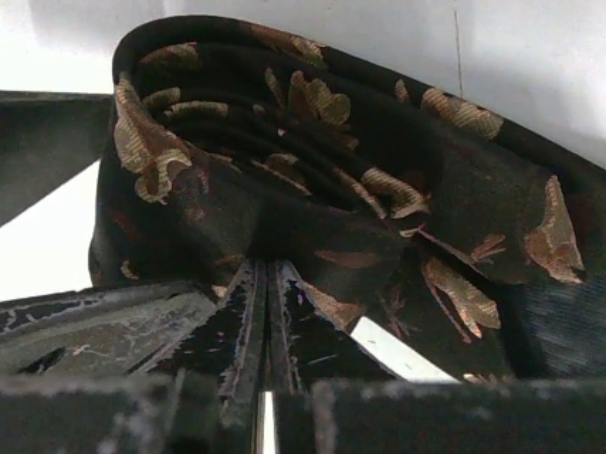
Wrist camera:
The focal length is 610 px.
Seen from the camera, of the point at (61, 229) and the point at (408, 92) the further one is the point at (61, 229).
The Euclidean distance from the point at (408, 92) to the point at (511, 263) measures 0.048 m.
Of the point at (521, 13) and the point at (551, 339), nearest the camera position is the point at (521, 13).
